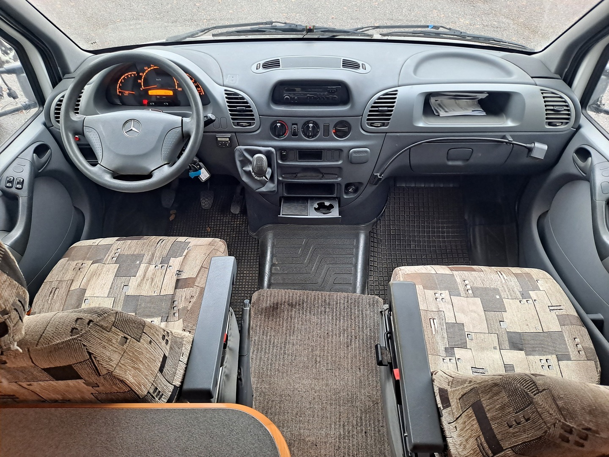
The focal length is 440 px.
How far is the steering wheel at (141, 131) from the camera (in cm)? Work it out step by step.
Edge pixels: (60, 119), (204, 119)
Actual span: about 40.1 cm
Span in pixels = 204 - 60 = 144 px
Distance = focal length * actual span / span in pixels = 440 * 40.1 / 144 = 122.5 cm
